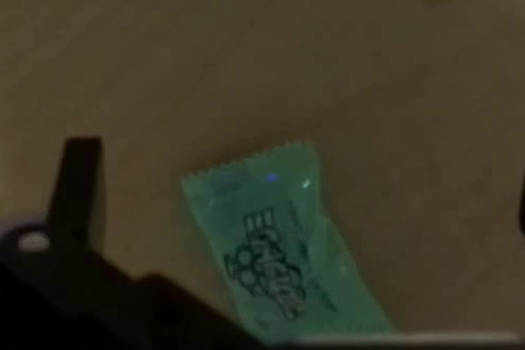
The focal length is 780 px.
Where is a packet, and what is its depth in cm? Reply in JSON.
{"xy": [281, 251], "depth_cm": 20.1}
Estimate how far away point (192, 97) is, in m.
0.206
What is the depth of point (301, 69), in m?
0.199
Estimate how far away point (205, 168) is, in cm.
20.6
